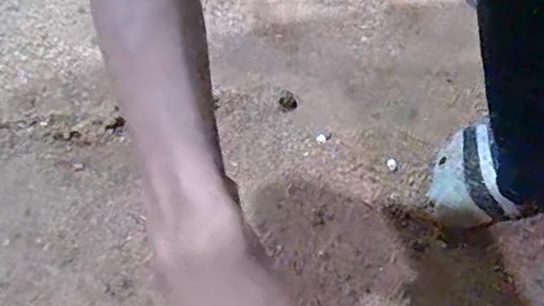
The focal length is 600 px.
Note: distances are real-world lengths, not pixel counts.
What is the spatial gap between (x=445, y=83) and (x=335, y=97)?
0.113m

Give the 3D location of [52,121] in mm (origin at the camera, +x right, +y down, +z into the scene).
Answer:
(-223, -32, 625)

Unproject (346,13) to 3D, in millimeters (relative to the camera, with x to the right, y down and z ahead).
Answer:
(83, -155, 668)

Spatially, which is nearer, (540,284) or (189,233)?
(189,233)

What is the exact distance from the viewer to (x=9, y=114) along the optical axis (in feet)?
2.083

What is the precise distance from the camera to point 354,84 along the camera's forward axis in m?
0.614

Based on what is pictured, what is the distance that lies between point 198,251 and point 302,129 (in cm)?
33.4

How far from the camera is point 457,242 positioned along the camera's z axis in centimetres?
51.0

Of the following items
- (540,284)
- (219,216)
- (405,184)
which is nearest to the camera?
(219,216)

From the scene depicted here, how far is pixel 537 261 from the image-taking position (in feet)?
1.604

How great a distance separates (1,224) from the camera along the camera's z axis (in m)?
0.563

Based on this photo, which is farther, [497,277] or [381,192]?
[381,192]

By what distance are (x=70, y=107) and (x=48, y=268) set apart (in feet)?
0.592

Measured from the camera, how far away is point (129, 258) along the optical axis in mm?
539

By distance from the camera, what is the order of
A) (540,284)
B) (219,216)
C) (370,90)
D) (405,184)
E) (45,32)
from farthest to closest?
1. (45,32)
2. (370,90)
3. (405,184)
4. (540,284)
5. (219,216)

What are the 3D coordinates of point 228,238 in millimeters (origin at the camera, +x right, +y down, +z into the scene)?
(-20, 39, 270)

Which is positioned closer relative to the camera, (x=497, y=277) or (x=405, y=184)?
(x=497, y=277)

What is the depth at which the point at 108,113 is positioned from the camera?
62.0 centimetres

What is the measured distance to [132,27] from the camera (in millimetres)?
334

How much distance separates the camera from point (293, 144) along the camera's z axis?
22.98 inches

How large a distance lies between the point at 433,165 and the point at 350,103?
0.355 feet

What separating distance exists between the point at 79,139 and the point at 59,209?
0.077 metres

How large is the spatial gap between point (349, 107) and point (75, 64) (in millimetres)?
304
